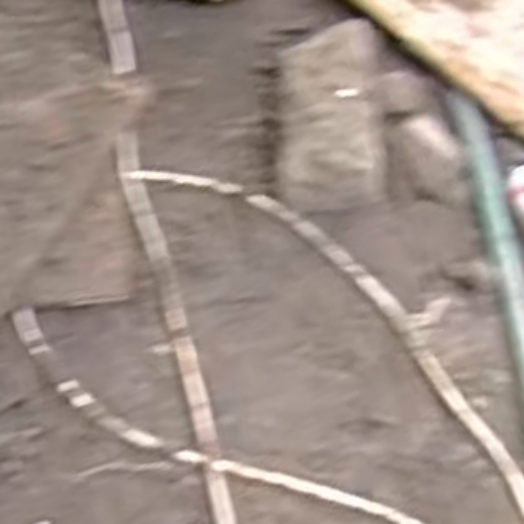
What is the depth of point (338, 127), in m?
1.297
